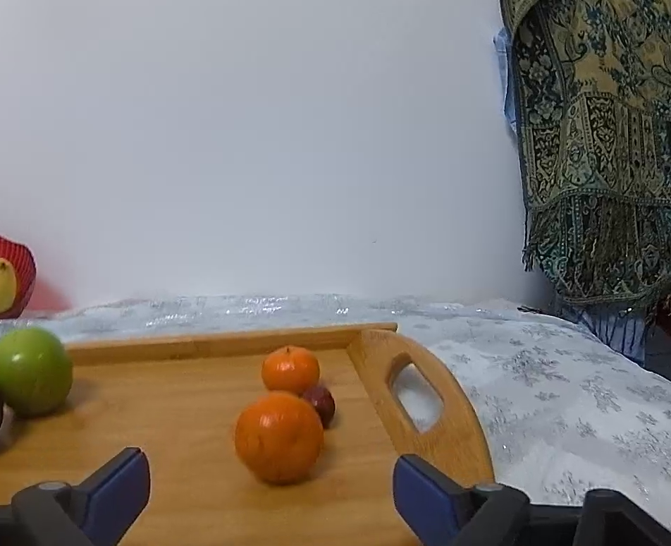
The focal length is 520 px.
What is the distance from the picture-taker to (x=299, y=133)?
717 mm

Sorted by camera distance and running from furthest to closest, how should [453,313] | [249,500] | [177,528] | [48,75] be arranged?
[48,75] > [453,313] > [249,500] > [177,528]

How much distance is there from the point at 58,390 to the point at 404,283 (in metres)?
0.558

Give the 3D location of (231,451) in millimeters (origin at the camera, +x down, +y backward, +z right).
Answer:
(95, -265, -55)

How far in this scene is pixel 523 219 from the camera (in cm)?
78.0

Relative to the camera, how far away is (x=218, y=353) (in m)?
0.396

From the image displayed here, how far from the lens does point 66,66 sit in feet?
2.145

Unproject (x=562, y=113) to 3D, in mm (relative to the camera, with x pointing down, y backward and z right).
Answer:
(-238, -695, 335)

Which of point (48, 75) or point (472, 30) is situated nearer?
point (48, 75)

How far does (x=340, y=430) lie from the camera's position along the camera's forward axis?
0.939 feet

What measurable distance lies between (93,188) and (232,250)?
0.224 m

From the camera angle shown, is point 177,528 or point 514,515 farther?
point 177,528

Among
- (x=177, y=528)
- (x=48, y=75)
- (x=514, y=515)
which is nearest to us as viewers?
(x=514, y=515)

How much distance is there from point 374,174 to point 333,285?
0.559 feet

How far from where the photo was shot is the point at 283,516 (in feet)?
0.696

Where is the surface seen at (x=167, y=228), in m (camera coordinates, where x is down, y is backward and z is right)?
(-0.067, -0.717, -0.237)

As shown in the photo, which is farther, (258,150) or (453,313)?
(258,150)

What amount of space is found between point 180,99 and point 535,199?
517 mm

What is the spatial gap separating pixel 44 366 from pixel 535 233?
2.034ft

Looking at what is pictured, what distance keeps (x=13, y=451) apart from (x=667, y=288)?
28.84 inches

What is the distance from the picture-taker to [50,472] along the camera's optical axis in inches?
9.21

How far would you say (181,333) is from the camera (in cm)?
51.0

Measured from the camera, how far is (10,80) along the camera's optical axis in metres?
0.642
